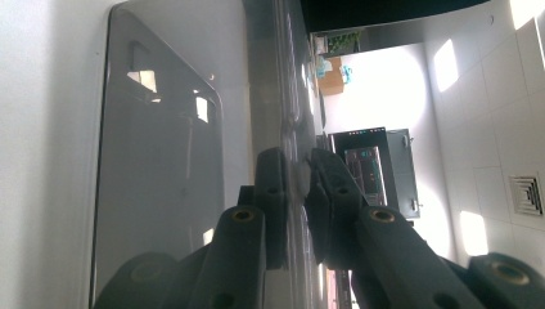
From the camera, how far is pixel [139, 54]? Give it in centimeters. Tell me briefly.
Pixel [139, 54] is at a depth of 18 centimeters.
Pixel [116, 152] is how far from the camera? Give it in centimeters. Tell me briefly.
The z-distance from the camera to pixel [116, 152] is 15 centimeters.
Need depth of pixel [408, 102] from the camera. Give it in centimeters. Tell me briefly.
Pixel [408, 102] appears at a camera distance of 409 centimeters.
